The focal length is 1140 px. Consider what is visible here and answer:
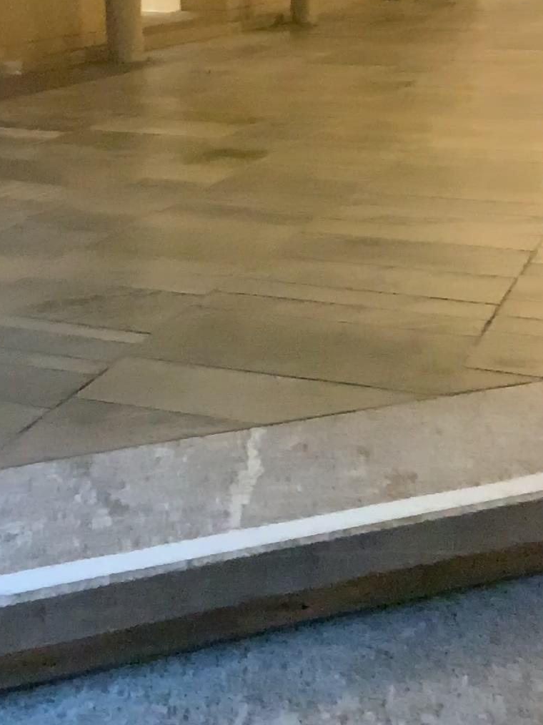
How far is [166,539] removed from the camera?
4.88ft

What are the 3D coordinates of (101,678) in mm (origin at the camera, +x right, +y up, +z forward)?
(-214, -396, 1453)

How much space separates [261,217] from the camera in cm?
306

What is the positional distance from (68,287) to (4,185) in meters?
1.09

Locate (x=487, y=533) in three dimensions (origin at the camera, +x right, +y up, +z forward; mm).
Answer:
(295, -234, 1577)

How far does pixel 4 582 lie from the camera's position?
138 centimetres

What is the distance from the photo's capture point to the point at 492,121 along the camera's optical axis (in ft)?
14.7

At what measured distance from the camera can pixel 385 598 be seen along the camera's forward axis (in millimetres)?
1606

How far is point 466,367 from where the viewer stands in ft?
6.64

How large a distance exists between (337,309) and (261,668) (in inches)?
39.7

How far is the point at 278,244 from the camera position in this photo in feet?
9.19

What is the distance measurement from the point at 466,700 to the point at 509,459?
0.40 metres

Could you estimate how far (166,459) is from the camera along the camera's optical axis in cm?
171

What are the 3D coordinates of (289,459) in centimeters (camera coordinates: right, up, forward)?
(3, -14, 171)

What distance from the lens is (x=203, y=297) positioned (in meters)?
2.41
